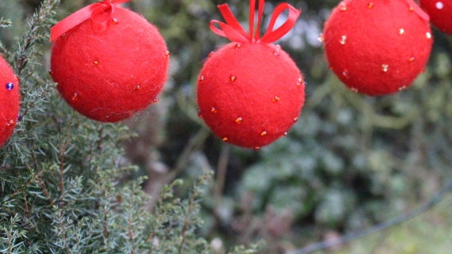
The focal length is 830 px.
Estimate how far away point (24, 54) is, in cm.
53.3
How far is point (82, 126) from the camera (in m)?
0.606
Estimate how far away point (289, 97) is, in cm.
54.8
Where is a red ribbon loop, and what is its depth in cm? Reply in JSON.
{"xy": [98, 11], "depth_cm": 51.6}
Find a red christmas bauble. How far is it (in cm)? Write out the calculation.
Pixel: (111, 67)
Edge pixels: (57, 85), (166, 48)
Span in pixels = sqrt((166 - 57)**2 + (85 - 48)**2) = 115 px
Real span ~ 7.1 cm
Depth = focal length * real span / span in pixels = 830 * 7.1 / 115 = 51.2 cm
